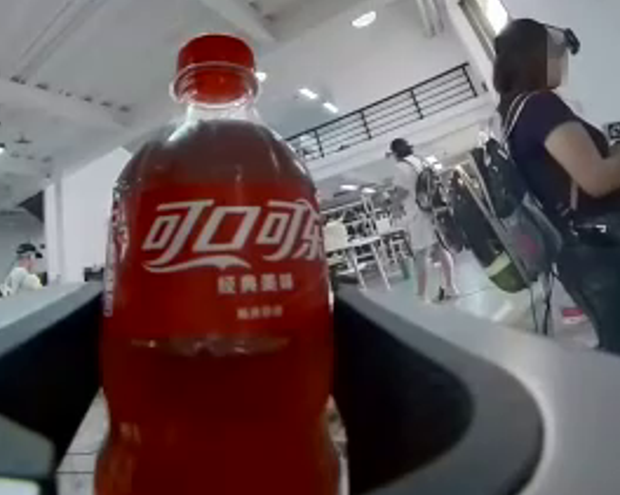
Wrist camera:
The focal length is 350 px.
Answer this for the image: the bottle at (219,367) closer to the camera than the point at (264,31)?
yes
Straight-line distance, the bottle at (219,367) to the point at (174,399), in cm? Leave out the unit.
1.6
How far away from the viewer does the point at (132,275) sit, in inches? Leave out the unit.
3.7
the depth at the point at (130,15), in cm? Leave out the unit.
185.1
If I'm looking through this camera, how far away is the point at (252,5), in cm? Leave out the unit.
216.2
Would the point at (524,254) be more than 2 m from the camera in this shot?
no
